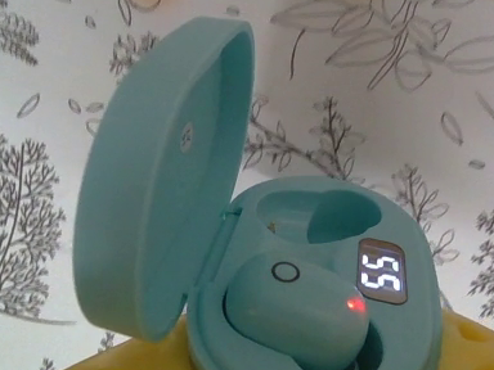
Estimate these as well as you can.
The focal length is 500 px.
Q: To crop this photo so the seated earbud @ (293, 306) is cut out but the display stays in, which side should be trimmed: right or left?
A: Left
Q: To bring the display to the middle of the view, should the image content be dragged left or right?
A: Left
